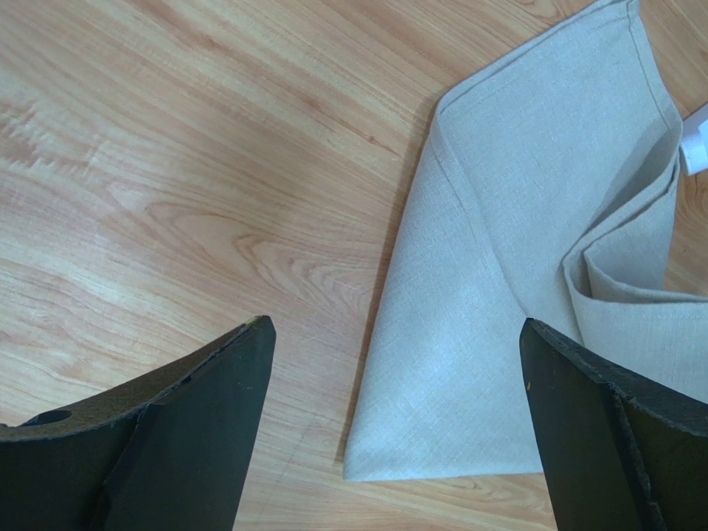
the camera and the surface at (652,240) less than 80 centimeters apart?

yes

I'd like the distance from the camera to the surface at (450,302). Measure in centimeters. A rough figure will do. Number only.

29

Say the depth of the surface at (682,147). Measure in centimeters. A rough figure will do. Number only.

31

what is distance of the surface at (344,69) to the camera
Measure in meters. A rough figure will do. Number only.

0.26

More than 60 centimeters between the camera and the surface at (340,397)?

no

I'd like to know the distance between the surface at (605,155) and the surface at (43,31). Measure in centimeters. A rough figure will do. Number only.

33

